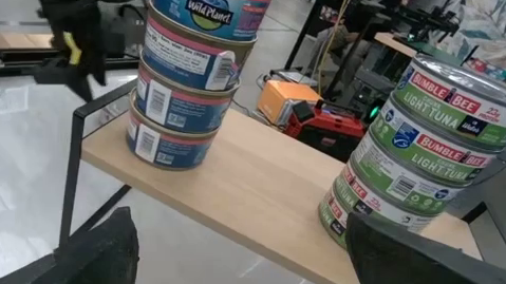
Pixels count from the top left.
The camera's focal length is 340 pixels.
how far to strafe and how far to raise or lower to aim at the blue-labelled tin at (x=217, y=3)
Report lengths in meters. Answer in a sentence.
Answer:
The in-plane displacement between the gripper axis and the blue-labelled tin at (x=217, y=3) amounts to 0.008 meters left and 0.076 meters up.
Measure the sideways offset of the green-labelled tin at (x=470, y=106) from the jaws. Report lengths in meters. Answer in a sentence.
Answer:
Centering the tool tip on the green-labelled tin at (x=470, y=106) calls for a sideways translation of 0.154 meters right.
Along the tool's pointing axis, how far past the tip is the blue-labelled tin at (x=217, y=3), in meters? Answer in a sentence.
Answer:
For the fingertips to be even with the blue-labelled tin at (x=217, y=3), the arm must advance 0.148 meters.
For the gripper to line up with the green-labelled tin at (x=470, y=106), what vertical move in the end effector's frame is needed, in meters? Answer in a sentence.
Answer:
Relative to where the jaws point in the wrist view, the green-labelled tin at (x=470, y=106) is 0.015 meters up.
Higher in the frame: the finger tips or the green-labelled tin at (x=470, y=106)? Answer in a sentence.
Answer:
In the frame, the green-labelled tin at (x=470, y=106) appears higher than the finger tips.
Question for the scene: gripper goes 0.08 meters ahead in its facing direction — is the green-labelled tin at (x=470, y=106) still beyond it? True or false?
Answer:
True
